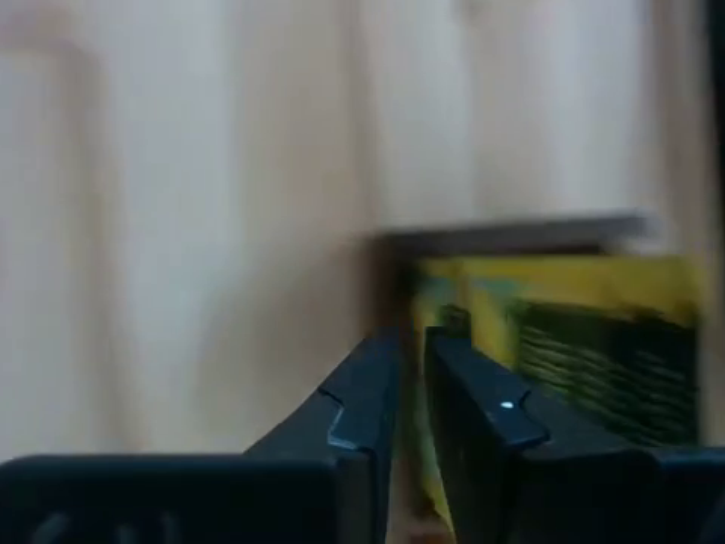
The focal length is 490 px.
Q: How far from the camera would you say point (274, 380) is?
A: 18.2 centimetres
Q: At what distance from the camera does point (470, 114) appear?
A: 18.6 centimetres
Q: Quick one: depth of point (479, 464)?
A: 7.3 centimetres
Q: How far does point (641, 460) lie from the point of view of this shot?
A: 3.9 centimetres
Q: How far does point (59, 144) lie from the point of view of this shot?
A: 17.8 centimetres
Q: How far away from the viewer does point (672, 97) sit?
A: 18.9 centimetres
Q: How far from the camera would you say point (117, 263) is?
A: 17.9 centimetres
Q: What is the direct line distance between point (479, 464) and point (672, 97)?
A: 18.5 centimetres
